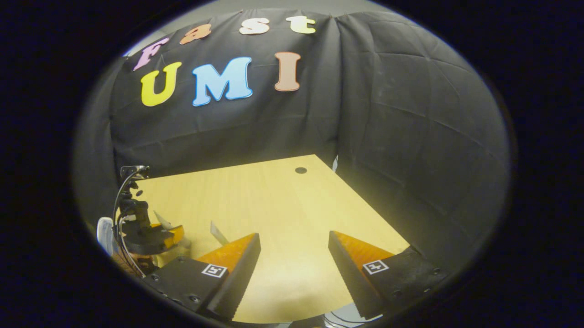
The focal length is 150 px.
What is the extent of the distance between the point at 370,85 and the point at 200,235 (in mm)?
1121

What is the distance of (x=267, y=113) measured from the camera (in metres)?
0.776

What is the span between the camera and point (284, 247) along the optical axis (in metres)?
0.311

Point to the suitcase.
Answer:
(104,228)

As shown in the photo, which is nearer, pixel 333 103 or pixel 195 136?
pixel 195 136

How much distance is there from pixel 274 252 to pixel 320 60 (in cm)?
115.6

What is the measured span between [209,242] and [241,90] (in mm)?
809

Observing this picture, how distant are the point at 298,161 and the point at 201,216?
520 millimetres

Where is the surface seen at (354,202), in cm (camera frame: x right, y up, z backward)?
(21.0, -13.4, -44.7)

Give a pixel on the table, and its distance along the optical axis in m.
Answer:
(274, 196), 0.494 m

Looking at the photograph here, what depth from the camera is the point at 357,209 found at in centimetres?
41.8

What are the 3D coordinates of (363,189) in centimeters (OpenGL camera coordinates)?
(47.3, -16.3, -88.4)

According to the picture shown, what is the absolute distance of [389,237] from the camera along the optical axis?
29.9cm

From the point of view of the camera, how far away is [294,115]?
0.831 meters

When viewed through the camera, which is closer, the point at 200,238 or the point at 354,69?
the point at 200,238

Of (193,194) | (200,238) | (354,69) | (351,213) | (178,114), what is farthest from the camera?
(354,69)

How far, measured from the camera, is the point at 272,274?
0.239 meters

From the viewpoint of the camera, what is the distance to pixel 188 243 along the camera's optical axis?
0.280 m

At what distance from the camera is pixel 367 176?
836 millimetres
